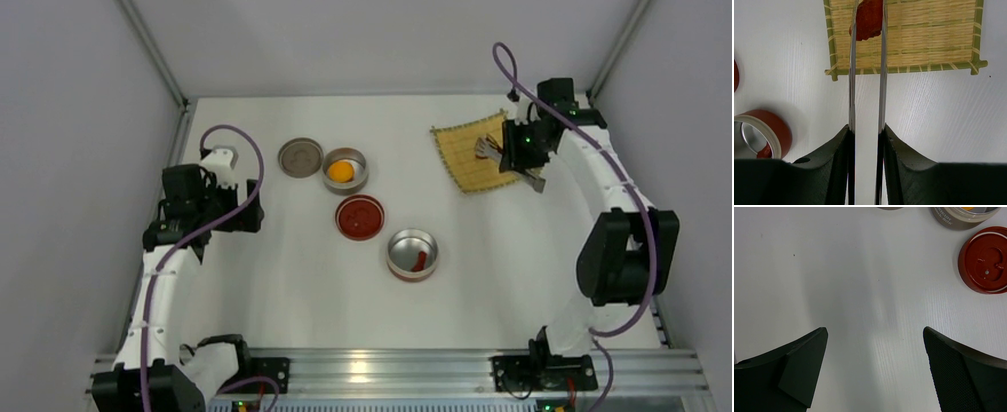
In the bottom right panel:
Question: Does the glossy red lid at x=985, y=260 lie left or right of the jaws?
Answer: right

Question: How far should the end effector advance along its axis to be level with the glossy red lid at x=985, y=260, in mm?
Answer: 180

